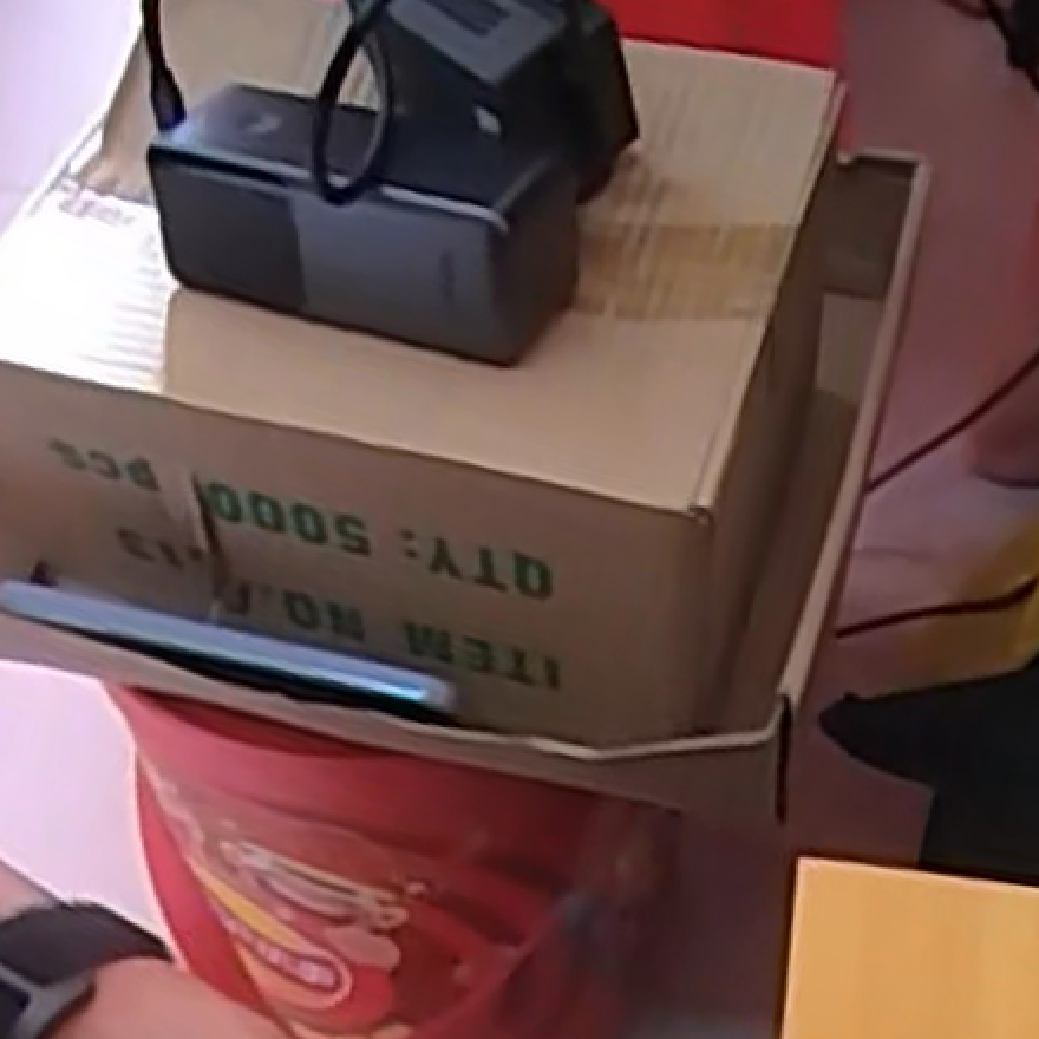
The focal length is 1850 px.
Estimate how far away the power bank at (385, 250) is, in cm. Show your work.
Opposite edges: (147, 166), (577, 269)
Physical size: about 13.8 cm
Size in pixels = sqrt((577 - 147)^2 + (269 - 166)^2) = 442 px
Depth = focal length * physical size / size in pixels = 1850 * 13.8 / 442 = 57.8 cm
